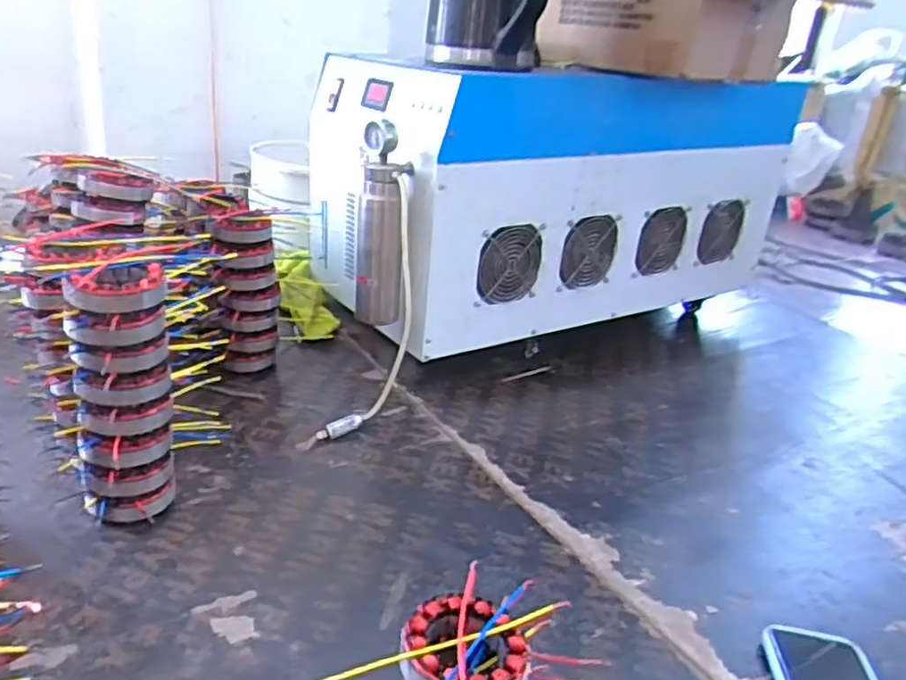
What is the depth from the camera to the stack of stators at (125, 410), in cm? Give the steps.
Edges: (112, 265), (129, 523)
Actual span parallel to the image plane ≈ 24.9 cm
Apparent span = sqrt((129 - 112)^2 + (523 - 265)^2) = 259 px
Focal length ≈ 710 px
Distance = focal length * actual span / apparent span = 710 * 24.9 / 259 = 68.3 cm
